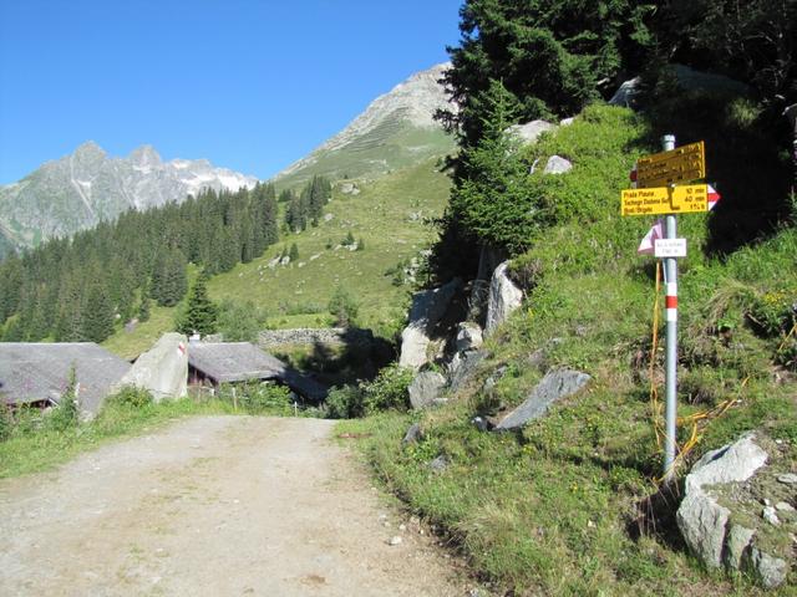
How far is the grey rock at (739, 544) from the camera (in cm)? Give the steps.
Opposite edges: (743, 526), (728, 568)
Real size ≈ 34.2 cm
Size in pixels = sqrt((743 - 728)^2 + (568 - 526)^2) = 45 px
Focal length ≈ 570 px
Depth = focal length * real size / size in pixels = 570 * 34.2 / 45 = 433.2 cm
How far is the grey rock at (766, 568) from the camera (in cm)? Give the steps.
Opposite edges: (752, 548), (784, 582)
Real size ≈ 33.8 cm
Size in pixels = sqrt((784 - 752)^2 + (582 - 548)^2) = 47 px
Depth = focal length * real size / size in pixels = 570 * 33.8 / 47 = 409.9 cm
